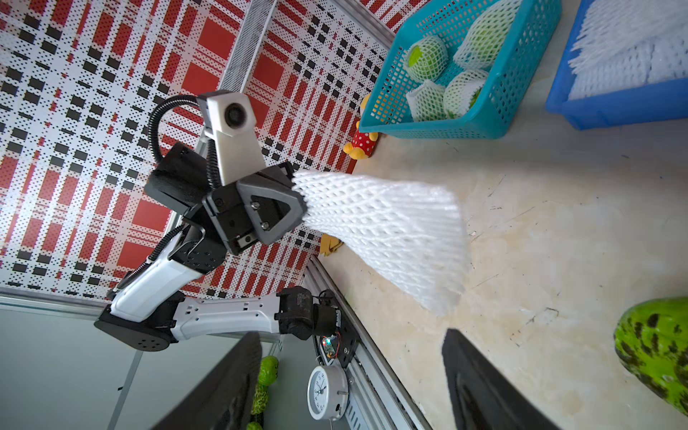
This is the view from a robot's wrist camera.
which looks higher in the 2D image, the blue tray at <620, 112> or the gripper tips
the blue tray at <620, 112>

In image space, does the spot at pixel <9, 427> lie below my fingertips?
yes

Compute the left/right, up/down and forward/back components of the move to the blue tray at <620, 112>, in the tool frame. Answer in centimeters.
26.8 cm right, 6.3 cm up, 19.3 cm forward

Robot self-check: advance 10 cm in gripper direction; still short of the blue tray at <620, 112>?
yes

